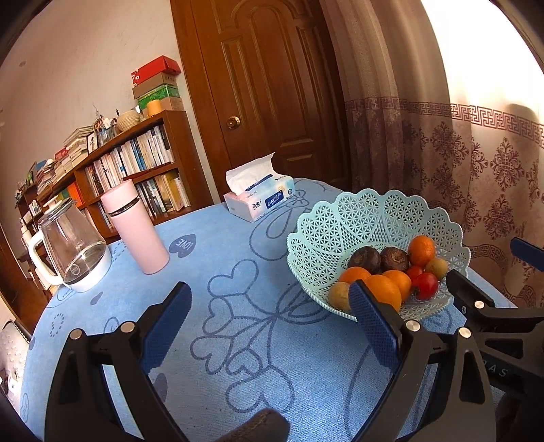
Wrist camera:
If you measured straight from the surface at 281,133 to the surface at 384,199 with a ruler, what would you get? Roughly is fine. Spell it out.
thirty-six inches
Let me check the distance from the surface at 336,337 to the surface at 93,220. Roughly is fine. Spell it out.
sixty-one inches
Is the surface at 343,134 nearer the camera than the surface at 424,86, or is it the reverse?
the surface at 424,86
